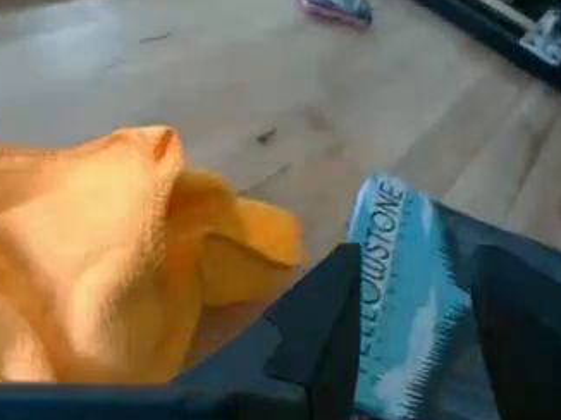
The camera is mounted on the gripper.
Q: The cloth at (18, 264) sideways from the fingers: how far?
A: left by 13.0 centimeters
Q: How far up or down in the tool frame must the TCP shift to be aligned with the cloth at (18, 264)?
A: down by 4.0 centimeters
